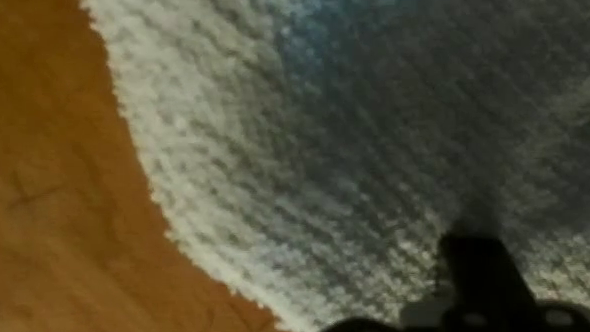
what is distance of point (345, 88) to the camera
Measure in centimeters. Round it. Approx. 15 cm.
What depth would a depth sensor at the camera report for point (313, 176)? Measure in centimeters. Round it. Approx. 16 cm.
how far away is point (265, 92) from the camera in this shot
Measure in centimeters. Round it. Approx. 15 cm.
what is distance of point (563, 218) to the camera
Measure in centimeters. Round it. Approx. 16 cm.
